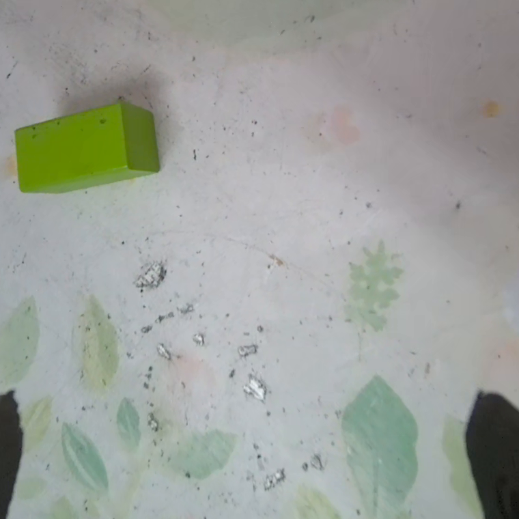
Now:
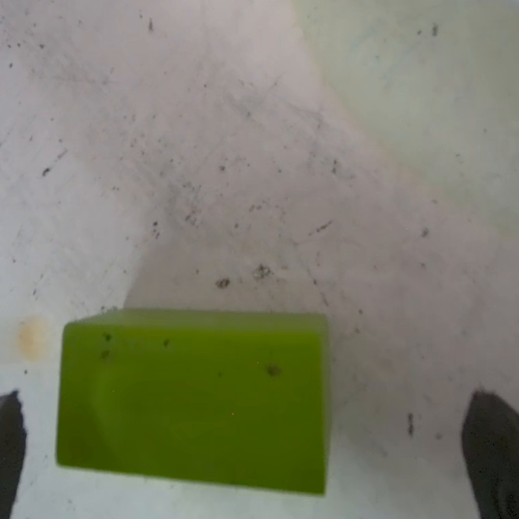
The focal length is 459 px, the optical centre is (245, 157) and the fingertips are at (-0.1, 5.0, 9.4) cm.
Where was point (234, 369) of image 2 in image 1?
[87, 125]
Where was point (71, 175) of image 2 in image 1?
[21, 74]
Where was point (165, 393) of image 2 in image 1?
[60, 144]
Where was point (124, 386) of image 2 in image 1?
[43, 146]
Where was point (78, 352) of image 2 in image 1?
[22, 138]
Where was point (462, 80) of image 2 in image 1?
out of view
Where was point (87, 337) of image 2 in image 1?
[25, 131]
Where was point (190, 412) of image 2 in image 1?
[71, 149]
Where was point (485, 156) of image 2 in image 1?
[218, 12]
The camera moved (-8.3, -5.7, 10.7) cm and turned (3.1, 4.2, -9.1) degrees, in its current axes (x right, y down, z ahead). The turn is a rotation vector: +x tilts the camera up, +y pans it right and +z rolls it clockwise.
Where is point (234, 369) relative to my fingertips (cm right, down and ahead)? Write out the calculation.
Same point in image 1: (87, 125)
Lens distortion: small
With the camera's turn undone = (87, 125) rotated by (-3.1, -4.2, 9.1) degrees = (54, 121)
Parallax in y = 121 - 369 = -248 px
Pixels from centre = 121 - 157 = -36 px
Depth = (focal length * move down - pixels from centre * move ahead) / parallax = (459 * (-5.7) - (-36) * 10.7) / (-248) = (-2616.3 - (-385.2)) / (-248) = -2231.1 / (-248) = 9.0 cm
Right of the camera ~ -0.2 cm
Down from the camera ~ 3.9 cm
Offset = (right, down, depth) - fingertips = (-0.2, 3.9, 9.0) - (-0.1, 5.0, 9.4) = (-0.1, -1.1, -0.4) cm
Between the fingers? maybe
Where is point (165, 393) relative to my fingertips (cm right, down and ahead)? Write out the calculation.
Same point in image 1: (60, 144)
Lens distortion: small
With the camera's turn undone = (60, 144) rotated by (-3.1, -4.2, 9.1) degrees = (23, 136)
Parallax in y = 136 - 393 = -257 px
Pixels from centre = 136 - 157 = -21 px
Depth = (focal length * move down - pixels from centre * move ahead) / parallax = (459 * (-5.7) - (-21) * 10.7) / (-257) = (-2616.3 - (-224.7)) / (-257) = -2391.6 / (-257) = 9.3 cm
Right of the camera ~ -1.6 cm
Down from the camera ~ 4.5 cm
Offset = (right, down, depth) - fingertips = (-1.6, 4.5, 9.3) - (-0.1, 5.0, 9.4) = (-1.5, -0.5, -0.1) cm
Between the fingers? yes
